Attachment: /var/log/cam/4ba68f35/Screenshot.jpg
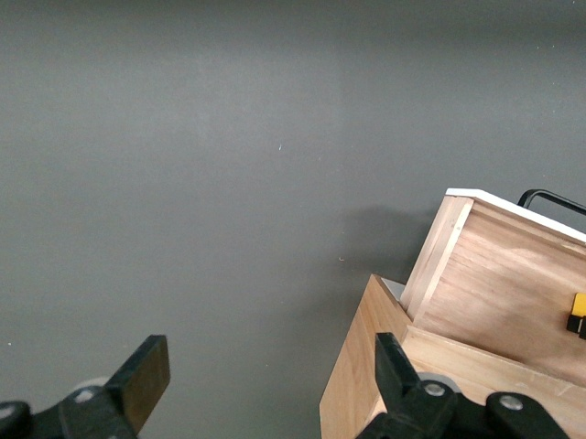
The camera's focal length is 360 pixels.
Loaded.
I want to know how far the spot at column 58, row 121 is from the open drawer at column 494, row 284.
Estimated: 27.0 inches.
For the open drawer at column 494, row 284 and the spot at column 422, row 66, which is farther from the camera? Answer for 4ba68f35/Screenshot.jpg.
The spot at column 422, row 66 is the farther one.
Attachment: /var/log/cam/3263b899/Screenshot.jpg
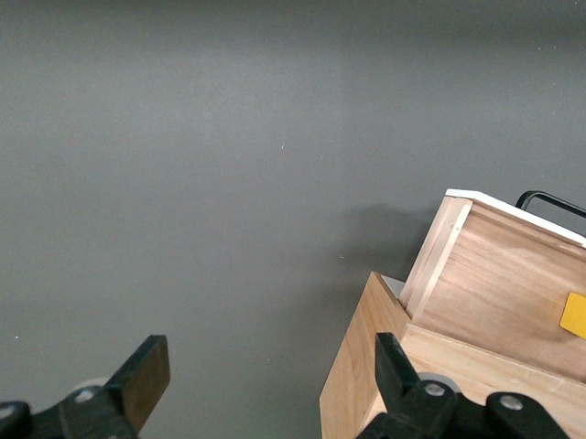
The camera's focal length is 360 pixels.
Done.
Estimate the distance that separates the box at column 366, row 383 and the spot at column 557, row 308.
Somewhere around 10.9 inches.
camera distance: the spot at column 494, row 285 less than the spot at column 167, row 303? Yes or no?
Yes
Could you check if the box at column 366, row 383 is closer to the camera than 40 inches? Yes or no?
Yes
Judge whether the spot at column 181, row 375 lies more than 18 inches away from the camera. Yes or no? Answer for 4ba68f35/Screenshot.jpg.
Yes
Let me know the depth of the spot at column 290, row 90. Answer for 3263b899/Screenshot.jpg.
It's 21.6 inches away.
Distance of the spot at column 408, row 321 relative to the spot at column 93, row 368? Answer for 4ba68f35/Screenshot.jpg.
Approximately 21.6 inches.
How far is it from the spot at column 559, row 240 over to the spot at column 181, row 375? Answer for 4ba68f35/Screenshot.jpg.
Estimated: 23.7 inches.
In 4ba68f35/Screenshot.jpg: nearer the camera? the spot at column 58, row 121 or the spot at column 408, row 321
the spot at column 408, row 321
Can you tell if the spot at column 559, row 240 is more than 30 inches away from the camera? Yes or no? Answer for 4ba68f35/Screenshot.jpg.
No
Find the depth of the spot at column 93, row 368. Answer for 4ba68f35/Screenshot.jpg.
It's 24.3 inches away.
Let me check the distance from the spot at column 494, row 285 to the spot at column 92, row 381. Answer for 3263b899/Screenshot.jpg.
Looks like 27.0 inches.
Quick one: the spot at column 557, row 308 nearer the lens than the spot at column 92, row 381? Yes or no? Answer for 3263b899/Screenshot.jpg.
Yes
